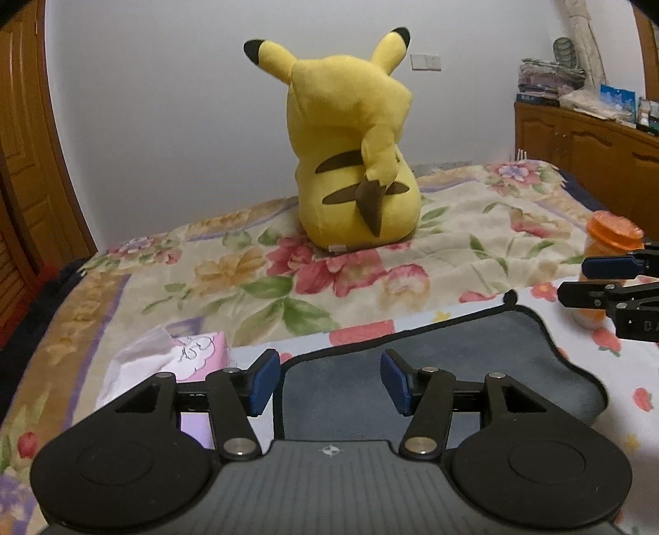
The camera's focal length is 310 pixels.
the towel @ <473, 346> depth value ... 29.3 centimetres
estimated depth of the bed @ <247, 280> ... 51.9 centimetres
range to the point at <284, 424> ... 24.3 centimetres
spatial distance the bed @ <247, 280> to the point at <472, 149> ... 157.1 centimetres
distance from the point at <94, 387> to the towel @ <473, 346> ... 48.3 centimetres
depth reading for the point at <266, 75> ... 114.5 centimetres
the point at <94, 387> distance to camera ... 31.1 centimetres
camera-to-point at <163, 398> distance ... 7.8 centimetres
